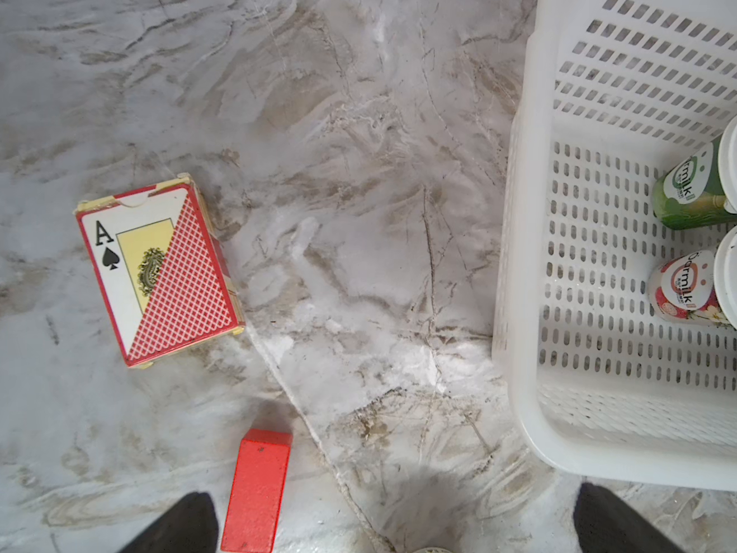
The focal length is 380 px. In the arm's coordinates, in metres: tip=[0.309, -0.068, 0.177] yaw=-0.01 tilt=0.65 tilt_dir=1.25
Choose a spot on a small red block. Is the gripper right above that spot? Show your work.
Small red block: pixel (259, 481)
Spot straight below the gripper: (342, 410)
Gap right in the image ≈ -0.048 m
Gap up in the image ≈ -0.030 m
Image right, in the arm's axes = (cos(yaw), sin(yaw)) = (cos(-0.01), sin(-0.01)) = (1.000, -0.010)
Image up, in the arm's axes = (-sin(yaw), cos(yaw)) = (0.010, 1.000)
Move = gap right * image right + gap up * image up = -0.048 * (1.000, -0.010) + (-0.030) * (0.010, 1.000) = (-0.048, -0.030) m
Target = tip + move = (0.309, -0.068) + (-0.048, -0.030) = (0.261, -0.098) m
Distance to move = sqrt((-0.048)^2 + (-0.030)^2) = 0.057 m
Lined up (within 0.02 m)? 0.057 >= 0.02, so no
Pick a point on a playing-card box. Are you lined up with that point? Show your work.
Playing-card box: pixel (151, 243)
Spot straight below the gripper: (342, 410)
Gap right in the image ≈ -0.115 m
Gap up in the image ≈ 0.096 m
Image right, in the arm's axes = (cos(yaw), sin(yaw)) = (cos(-0.01), sin(-0.01)) = (1.000, -0.010)
Image up, in the arm's axes = (-sin(yaw), cos(yaw)) = (0.010, 1.000)
Move = gap right * image right + gap up * image up = -0.115 * (1.000, -0.010) + 0.096 * (0.010, 1.000) = (-0.114, 0.097) m
Target = tip + move = (0.309, -0.068) + (-0.114, 0.097) = (0.195, 0.029) m
Distance to move = sqrt((-0.114)^2 + 0.097^2) = 0.150 m
Lined up (within 0.02 m)? 0.150 >= 0.02, so no
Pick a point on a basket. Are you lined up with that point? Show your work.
Basket: pixel (654, 49)
Spot straight below the gripper: (342, 410)
Gap right in the image ≈ 0.185 m
Gap up in the image ≈ 0.214 m
Image right, in the arm's axes = (cos(yaw), sin(yaw)) = (cos(-0.01), sin(-0.01)) = (1.000, -0.010)
Image up, in the arm's axes = (-sin(yaw), cos(yaw)) = (0.010, 1.000)
Move = gap right * image right + gap up * image up = 0.185 * (1.000, -0.010) + 0.214 * (0.010, 1.000) = (0.187, 0.212) m
Target = tip + move = (0.309, -0.068) + (0.187, 0.212) = (0.496, 0.144) m
Distance to move = sqrt(0.187^2 + 0.212^2) = 0.283 m
Lined up (within 0.02 m)? 0.283 >= 0.02, so no
